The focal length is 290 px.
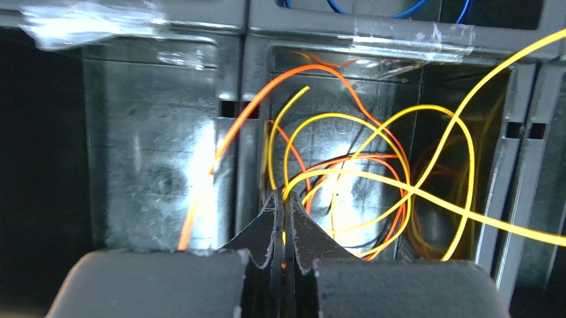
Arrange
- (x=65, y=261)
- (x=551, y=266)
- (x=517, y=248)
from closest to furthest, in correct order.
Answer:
(x=517, y=248) < (x=65, y=261) < (x=551, y=266)

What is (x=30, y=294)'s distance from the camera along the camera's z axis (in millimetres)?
154

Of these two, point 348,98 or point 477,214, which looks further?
point 348,98

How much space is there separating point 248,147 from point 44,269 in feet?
0.474

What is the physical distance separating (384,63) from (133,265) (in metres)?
0.133

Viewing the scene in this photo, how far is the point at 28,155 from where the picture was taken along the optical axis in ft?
0.484

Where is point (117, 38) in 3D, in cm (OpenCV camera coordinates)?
(-6.4, -4.7, 11.3)

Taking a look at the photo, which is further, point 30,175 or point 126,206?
point 126,206

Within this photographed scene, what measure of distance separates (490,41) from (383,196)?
0.393 ft

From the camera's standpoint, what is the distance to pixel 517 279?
0.217 metres

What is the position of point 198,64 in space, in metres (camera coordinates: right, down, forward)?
(-0.051, -0.057, 0.177)

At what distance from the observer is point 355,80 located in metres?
0.188

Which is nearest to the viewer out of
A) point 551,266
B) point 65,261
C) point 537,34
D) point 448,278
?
point 448,278

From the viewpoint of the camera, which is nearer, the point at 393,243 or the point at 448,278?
the point at 448,278

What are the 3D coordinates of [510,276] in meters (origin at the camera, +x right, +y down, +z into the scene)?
(0.104, 0.054, 0.130)

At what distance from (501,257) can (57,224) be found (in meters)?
0.236

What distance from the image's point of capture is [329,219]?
20.5 centimetres

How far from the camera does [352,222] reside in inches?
8.13

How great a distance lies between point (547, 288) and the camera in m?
0.217

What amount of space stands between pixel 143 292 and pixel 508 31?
0.140m

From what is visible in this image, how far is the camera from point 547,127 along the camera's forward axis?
0.120 metres

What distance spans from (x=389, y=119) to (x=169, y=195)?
0.513 ft

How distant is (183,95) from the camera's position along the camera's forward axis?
191 mm
